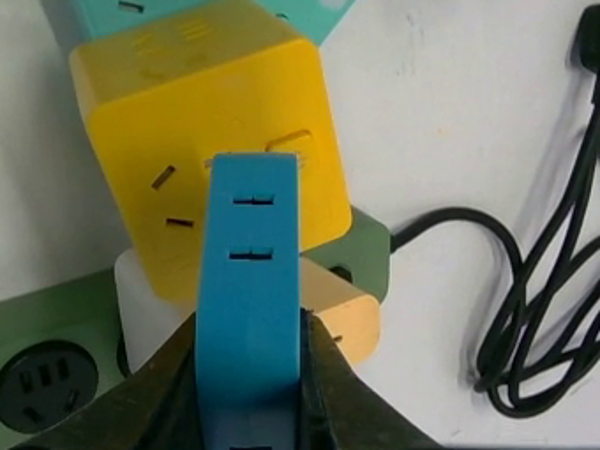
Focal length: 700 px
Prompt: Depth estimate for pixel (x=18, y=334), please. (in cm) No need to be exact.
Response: ~23 cm

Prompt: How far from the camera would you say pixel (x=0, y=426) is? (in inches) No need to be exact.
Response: ~9 in

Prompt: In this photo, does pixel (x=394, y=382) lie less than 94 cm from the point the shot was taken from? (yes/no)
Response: yes

